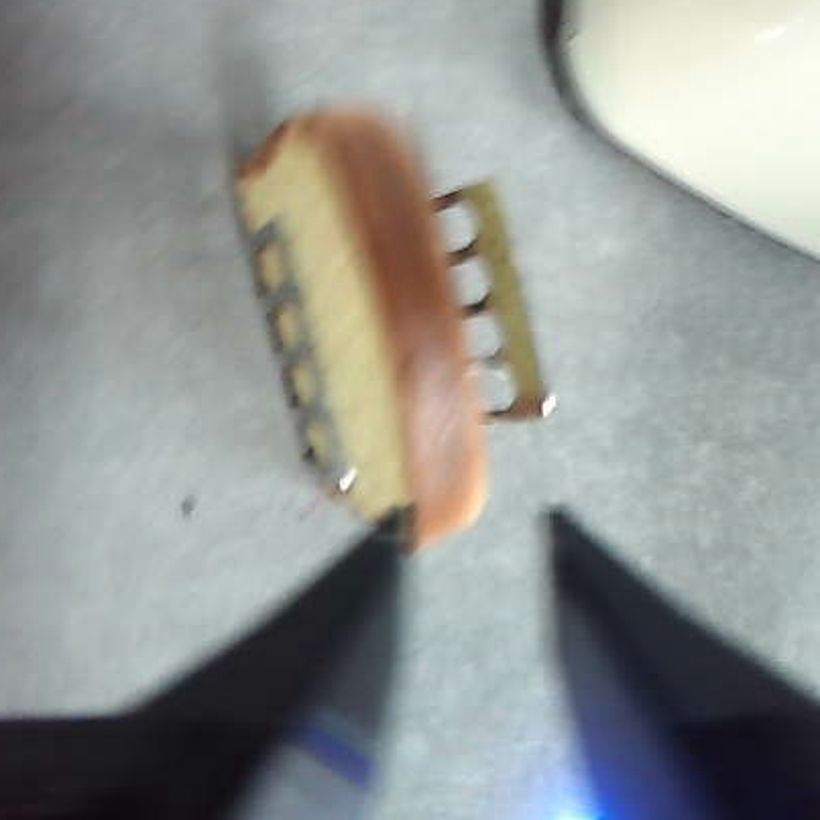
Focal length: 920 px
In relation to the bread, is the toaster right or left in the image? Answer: right
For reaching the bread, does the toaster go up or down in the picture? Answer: down
